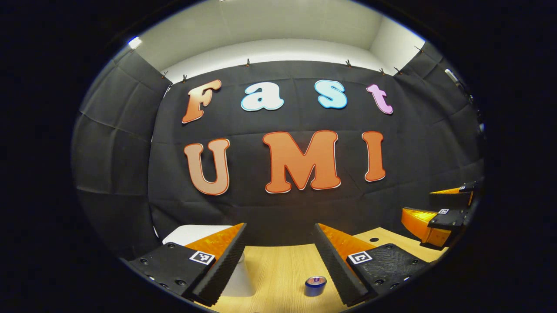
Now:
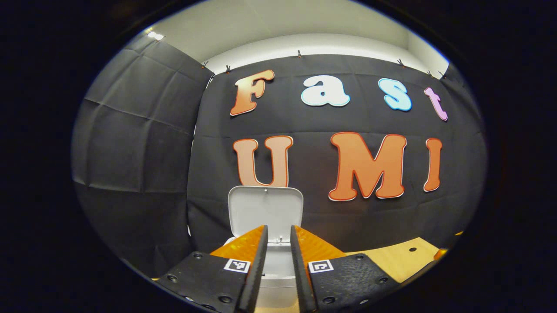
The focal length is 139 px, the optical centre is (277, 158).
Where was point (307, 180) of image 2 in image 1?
[246, 176]
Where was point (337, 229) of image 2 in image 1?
[281, 220]
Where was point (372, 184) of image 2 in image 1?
[305, 177]
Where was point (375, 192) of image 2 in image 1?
[310, 184]
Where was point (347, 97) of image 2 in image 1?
[281, 101]
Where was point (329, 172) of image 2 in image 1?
[263, 168]
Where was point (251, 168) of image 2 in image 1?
[199, 169]
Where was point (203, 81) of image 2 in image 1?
[161, 91]
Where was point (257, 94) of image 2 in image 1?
[205, 103]
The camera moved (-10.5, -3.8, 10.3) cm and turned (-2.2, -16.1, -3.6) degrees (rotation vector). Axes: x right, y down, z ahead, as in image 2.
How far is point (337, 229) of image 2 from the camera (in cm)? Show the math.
Match in image 1: (281, 220)
Lens distortion: too large to triangulate
Depth by eye ≈ 53.8 cm
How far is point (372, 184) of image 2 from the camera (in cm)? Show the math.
Match in image 1: (305, 177)
Lens distortion: too large to triangulate
Depth by eye ≈ 49.9 cm
